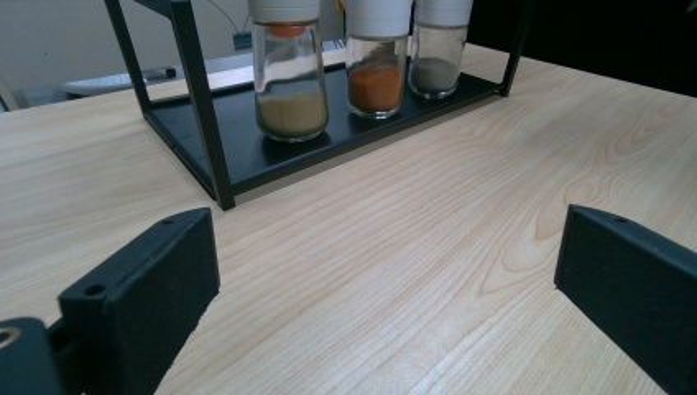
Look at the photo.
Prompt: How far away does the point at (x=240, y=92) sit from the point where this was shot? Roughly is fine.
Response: Looks like 18 in.

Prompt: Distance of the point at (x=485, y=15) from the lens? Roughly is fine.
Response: Roughly 39 in.

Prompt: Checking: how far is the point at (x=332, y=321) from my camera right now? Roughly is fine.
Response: Approximately 8 in.

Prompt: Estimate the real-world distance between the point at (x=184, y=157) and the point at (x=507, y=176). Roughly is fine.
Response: Around 12 in.

